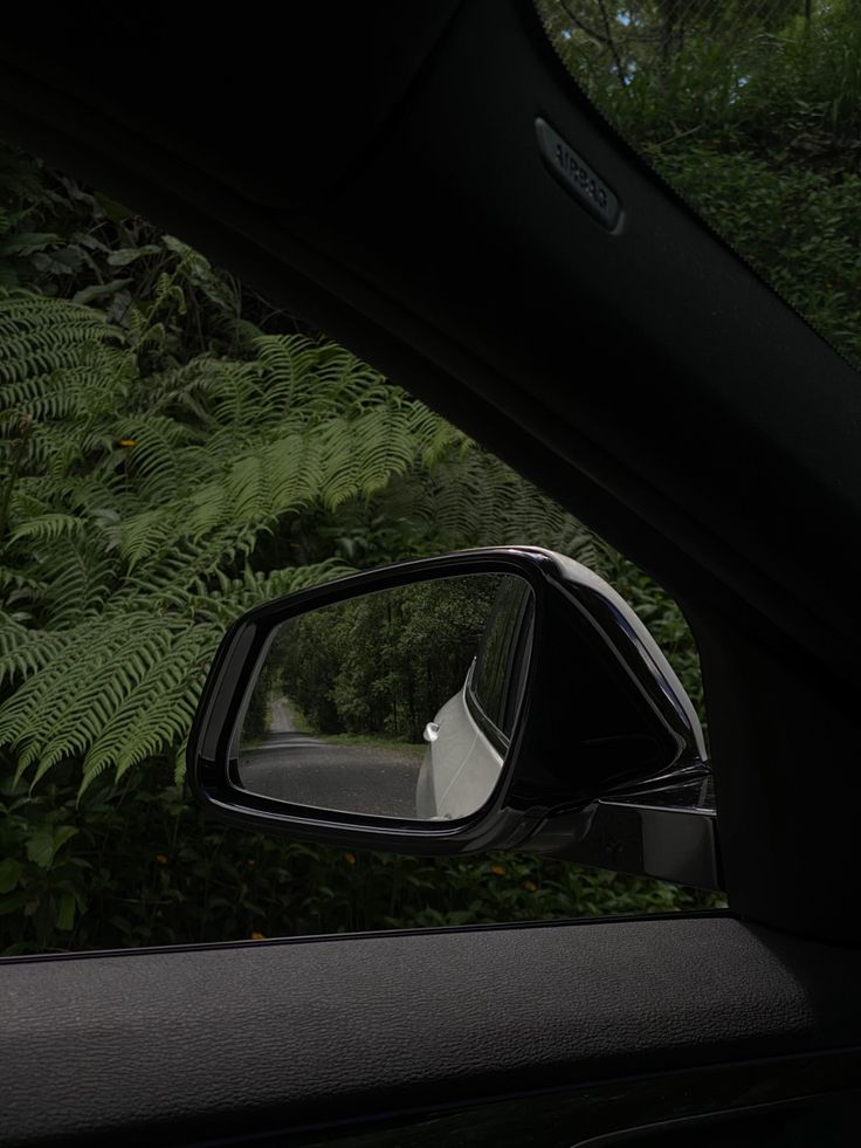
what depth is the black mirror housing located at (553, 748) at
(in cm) Around 77.3 cm.
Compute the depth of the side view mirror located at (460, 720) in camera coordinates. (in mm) Around 833 mm.
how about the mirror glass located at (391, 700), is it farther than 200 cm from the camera No.
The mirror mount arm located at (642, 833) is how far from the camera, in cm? Around 82.3 cm.
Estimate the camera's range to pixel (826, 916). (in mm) Around 819 mm.
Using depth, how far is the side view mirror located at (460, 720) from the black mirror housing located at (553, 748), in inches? Around 2.9 in.
